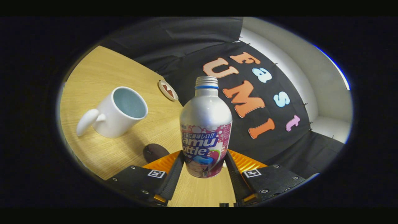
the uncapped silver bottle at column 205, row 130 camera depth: 10.3 centimeters
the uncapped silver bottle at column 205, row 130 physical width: 6.0 centimeters
